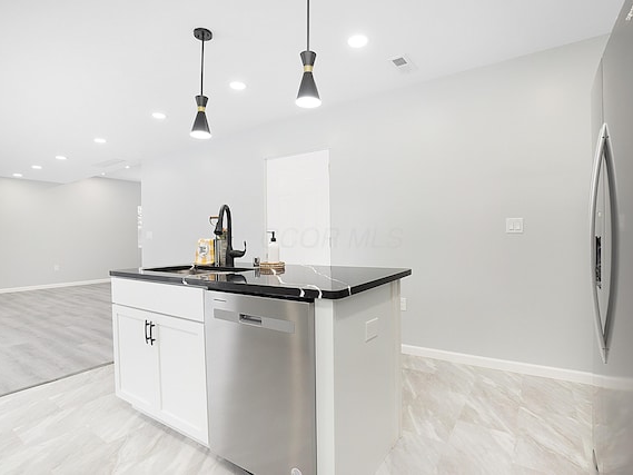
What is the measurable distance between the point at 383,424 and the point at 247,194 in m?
3.38

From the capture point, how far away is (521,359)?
8.71ft

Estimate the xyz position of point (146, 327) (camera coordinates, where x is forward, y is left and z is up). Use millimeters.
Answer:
(1969, 953, -507)

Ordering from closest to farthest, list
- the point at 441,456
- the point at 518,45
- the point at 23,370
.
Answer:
1. the point at 441,456
2. the point at 518,45
3. the point at 23,370

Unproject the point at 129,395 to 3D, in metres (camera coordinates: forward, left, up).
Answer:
(2.15, 1.14, -0.97)

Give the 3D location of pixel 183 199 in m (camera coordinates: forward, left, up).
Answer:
(5.32, 2.03, 0.58)

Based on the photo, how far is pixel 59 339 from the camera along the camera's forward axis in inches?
150

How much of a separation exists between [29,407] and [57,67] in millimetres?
2587

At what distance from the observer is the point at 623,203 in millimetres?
922

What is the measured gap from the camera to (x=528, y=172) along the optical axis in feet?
8.61

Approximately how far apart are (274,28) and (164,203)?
13.1ft

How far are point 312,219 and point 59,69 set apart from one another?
257cm

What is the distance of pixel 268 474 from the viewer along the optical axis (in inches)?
57.1

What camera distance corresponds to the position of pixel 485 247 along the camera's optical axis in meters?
2.80

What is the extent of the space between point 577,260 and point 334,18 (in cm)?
244

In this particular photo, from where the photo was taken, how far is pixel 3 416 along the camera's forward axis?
226 centimetres

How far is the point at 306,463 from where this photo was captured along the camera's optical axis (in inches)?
52.3

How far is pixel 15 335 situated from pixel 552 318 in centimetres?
547

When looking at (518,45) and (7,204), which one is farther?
(7,204)

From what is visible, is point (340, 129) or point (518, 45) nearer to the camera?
point (518, 45)

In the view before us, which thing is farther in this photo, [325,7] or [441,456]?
[325,7]

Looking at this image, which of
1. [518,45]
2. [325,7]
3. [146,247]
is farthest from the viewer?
[146,247]

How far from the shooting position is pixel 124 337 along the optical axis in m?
2.16
